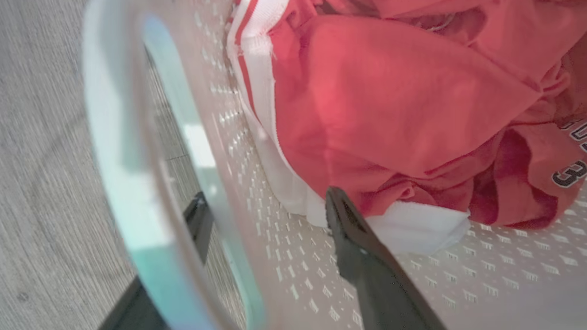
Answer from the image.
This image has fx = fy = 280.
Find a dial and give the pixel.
I can't spot any dial.

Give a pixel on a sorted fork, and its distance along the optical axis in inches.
I can't answer that: there isn't a sorted fork in the photo.

